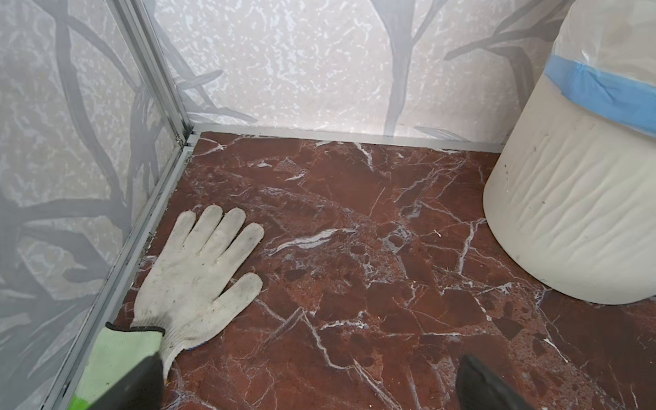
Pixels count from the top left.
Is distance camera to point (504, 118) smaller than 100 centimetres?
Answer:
Yes.
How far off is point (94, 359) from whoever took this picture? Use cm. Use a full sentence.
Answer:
Seen from the camera, point (94, 359) lies at a depth of 31.4 centimetres.
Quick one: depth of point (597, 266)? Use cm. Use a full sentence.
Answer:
Along the camera's viewing axis, point (597, 266) is 33.5 centimetres out.
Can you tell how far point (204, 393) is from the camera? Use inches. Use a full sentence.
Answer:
Point (204, 393) sits 12.6 inches from the camera.
